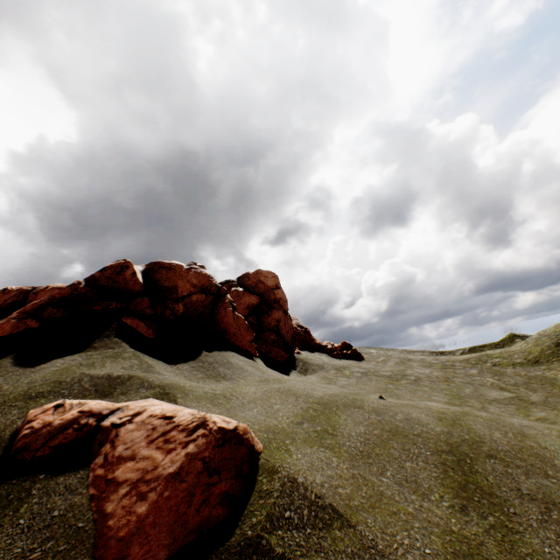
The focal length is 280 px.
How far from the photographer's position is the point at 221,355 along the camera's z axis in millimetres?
12820

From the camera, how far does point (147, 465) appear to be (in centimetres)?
445

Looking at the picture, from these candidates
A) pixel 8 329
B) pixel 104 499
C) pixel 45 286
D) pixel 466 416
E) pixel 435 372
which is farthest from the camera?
pixel 435 372

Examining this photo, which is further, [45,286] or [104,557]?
[45,286]

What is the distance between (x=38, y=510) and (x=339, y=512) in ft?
14.6

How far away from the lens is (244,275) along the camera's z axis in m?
26.8

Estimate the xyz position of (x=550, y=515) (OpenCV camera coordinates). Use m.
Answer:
(5.38, 4.68, 5.56)

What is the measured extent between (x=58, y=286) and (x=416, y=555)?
58.9 feet

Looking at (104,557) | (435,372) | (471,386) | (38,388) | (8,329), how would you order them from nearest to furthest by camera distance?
(104,557) → (38,388) → (8,329) → (471,386) → (435,372)

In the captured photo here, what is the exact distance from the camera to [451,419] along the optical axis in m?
9.00

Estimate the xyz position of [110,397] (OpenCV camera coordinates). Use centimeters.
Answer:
(-440, 306, 728)

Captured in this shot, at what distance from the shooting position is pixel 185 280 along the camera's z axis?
15.1 metres

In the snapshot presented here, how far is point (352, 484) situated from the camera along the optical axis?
5105 mm

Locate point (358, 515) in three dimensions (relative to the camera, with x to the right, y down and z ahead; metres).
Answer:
(1.20, 3.60, 4.27)

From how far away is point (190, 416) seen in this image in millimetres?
5227

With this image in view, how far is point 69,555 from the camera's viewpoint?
3.53 meters

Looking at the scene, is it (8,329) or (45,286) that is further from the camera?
(45,286)

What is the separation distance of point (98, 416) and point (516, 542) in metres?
7.99

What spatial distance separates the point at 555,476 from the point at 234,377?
953 cm

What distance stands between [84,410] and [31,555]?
8.23 feet

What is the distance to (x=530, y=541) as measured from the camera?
4906 millimetres

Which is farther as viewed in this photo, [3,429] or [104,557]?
[3,429]

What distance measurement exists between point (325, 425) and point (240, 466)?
3.30m
